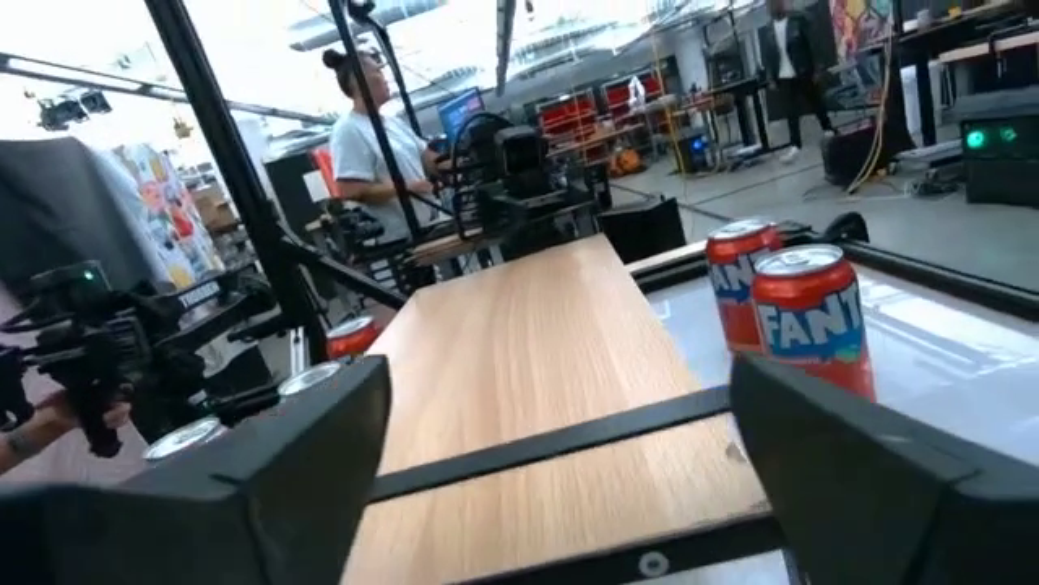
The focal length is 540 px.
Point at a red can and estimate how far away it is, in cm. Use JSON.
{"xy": [741, 242], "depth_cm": 47.3}
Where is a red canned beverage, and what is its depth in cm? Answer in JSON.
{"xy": [806, 283], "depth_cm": 34.4}
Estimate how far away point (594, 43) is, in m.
4.739
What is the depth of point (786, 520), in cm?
9.4
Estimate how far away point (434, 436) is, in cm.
23.3
